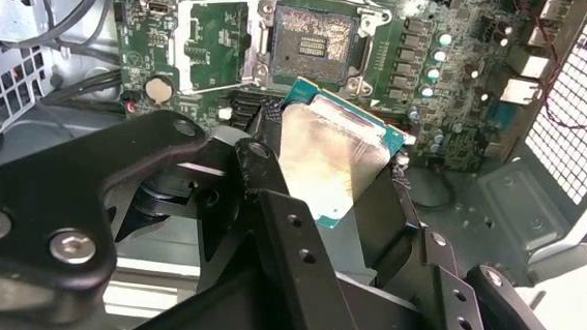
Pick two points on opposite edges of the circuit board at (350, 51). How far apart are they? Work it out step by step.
Real span ≈ 28.6 cm
Edges: (120, 51), (508, 51)
Apparent span = 508 - 120 = 388 px
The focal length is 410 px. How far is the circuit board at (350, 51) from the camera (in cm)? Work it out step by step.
Distance from the camera = focal length × real span / apparent span = 410 × 28.6 / 388 = 30.2 cm
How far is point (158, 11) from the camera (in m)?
0.277
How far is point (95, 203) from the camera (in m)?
0.071
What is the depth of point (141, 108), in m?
0.333
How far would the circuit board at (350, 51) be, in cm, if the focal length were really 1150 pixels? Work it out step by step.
Distance from the camera = focal length × real span / apparent span = 1150 × 28.6 / 388 = 84.8 cm
